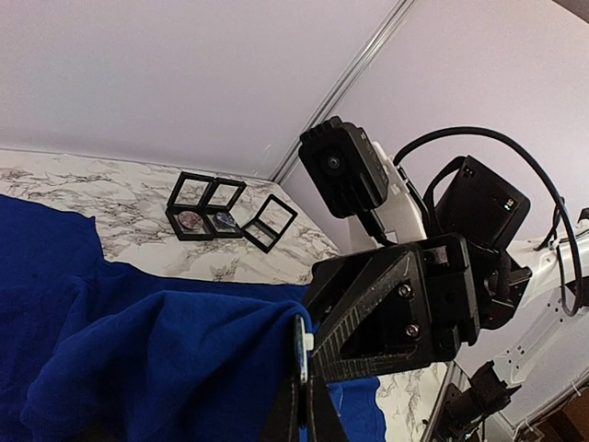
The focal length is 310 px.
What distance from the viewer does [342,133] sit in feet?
0.51

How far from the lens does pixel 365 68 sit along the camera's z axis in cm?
80.5

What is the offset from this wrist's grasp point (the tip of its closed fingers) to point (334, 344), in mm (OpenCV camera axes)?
(12, -7, 22)

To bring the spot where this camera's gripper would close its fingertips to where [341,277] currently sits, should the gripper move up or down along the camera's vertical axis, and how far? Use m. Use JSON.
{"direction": "up", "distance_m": 0.025}

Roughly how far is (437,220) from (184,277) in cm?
33.3

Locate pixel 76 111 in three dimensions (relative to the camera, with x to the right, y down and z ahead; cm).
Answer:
(-38.9, -19.9, 41.7)

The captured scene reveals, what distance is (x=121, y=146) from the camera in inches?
21.06

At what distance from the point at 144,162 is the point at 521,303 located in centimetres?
65.4

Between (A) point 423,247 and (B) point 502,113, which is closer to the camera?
(A) point 423,247

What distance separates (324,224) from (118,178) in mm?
560

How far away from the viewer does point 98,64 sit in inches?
15.41

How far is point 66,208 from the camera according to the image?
1.146 ft

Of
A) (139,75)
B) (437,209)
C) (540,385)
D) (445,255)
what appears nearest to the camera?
(445,255)

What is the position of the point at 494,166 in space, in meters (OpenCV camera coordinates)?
(0.462, -0.145, 0.633)

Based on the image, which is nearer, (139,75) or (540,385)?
(139,75)

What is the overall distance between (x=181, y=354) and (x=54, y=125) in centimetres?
53.2

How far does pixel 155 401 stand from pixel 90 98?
52.5 cm

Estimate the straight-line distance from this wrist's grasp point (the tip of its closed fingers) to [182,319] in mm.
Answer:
50

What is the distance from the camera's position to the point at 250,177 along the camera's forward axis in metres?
0.87

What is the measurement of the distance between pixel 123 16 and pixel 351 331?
21.31 inches

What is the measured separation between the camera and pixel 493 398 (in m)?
0.41

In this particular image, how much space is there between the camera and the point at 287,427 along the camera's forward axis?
0.208 feet

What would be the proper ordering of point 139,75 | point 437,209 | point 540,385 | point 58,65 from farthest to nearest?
point 540,385
point 139,75
point 58,65
point 437,209

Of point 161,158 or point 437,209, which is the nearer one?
point 437,209

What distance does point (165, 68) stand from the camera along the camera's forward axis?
484 mm

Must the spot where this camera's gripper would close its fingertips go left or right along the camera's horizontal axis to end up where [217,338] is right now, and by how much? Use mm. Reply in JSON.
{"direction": "left", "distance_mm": 31}

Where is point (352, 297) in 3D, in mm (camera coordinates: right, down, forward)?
(22, 30, 130)
